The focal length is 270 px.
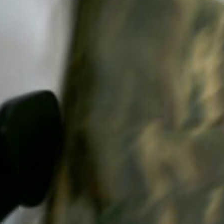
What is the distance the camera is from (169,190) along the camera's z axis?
15.8 cm

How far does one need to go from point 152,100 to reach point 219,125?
0.171ft

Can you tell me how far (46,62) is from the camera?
147 mm

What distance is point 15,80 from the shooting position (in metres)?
0.14

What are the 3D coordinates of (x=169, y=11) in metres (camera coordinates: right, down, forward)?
(0.036, -0.062, 0.169)

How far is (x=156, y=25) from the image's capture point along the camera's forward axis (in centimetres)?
16.5

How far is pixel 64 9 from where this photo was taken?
153 mm

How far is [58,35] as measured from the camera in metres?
0.15

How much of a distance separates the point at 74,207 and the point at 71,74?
0.07 metres

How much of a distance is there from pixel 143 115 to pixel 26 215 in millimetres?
80

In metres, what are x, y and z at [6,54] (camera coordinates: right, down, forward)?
(-0.050, -0.028, 0.142)

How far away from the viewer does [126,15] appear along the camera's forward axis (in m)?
0.16

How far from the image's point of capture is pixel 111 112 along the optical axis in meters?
0.15

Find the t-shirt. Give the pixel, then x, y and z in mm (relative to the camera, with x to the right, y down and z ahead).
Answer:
(188, 151), at (48, 25, 165)

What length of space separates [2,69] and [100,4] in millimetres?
61
